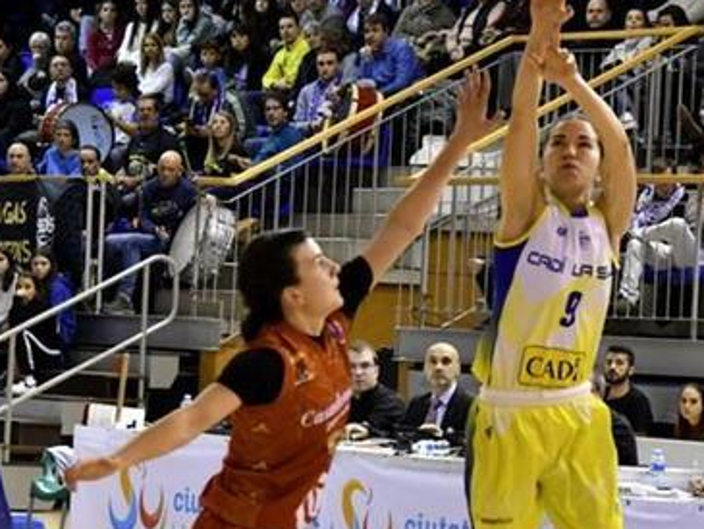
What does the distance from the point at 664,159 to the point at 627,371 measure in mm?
4140

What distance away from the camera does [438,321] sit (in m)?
18.0

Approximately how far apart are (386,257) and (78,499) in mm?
8171

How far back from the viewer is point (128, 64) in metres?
23.5

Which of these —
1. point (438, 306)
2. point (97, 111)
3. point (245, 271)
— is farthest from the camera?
point (97, 111)

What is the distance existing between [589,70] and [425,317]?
2.76m

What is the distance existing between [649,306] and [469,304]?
71.9 inches

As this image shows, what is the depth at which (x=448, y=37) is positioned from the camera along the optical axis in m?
21.0

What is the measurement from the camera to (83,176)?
776 inches

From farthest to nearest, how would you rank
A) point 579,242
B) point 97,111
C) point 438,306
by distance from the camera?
point 97,111 → point 438,306 → point 579,242

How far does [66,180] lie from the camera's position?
19.4 meters

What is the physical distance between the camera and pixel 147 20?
24.3m

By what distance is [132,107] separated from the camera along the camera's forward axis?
906 inches

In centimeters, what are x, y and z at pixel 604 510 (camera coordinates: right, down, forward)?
(74, 72, 735)

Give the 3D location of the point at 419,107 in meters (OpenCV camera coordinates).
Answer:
(0.53, -1.24, 19.95)

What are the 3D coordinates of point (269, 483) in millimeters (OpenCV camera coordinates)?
(-197, 520, 6021)

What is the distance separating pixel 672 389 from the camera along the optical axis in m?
16.1

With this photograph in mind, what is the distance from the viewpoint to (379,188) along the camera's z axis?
64.2ft

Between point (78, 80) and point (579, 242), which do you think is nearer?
point (579, 242)

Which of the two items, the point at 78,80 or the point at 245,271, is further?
the point at 78,80

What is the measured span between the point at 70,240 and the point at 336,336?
43.8 feet

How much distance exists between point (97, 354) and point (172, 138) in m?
2.27

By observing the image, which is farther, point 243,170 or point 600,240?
point 243,170
